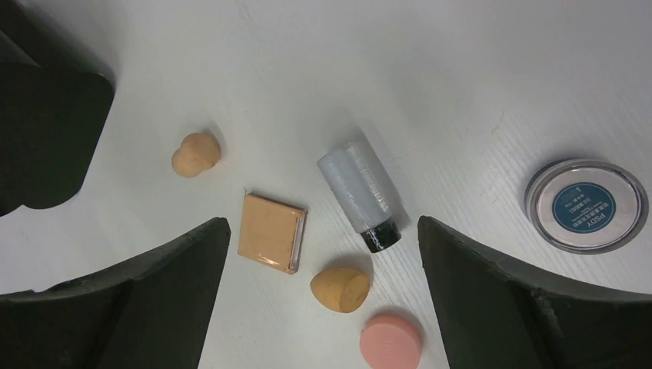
Operator: Which sits further from the lens, the orange sponge located at (195, 155) or the grey-black tube located at (360, 193)?
Robot: orange sponge
Operator: Which sits further from the lens, the pink round puff located at (391, 341) or the spot at pixel (94, 136)?
Robot: spot at pixel (94, 136)
Operator: Which sits further from the lens, the black box located at (38, 114) or the white-rimmed compact located at (584, 204)?
Robot: black box
Operator: Which sits further from the lens, the spot at pixel (362, 319) or the spot at pixel (450, 65)?
Robot: spot at pixel (362, 319)
Operator: Which sits further from the lens, the spot at pixel (625, 276) or the spot at pixel (176, 74)?
Robot: spot at pixel (176, 74)
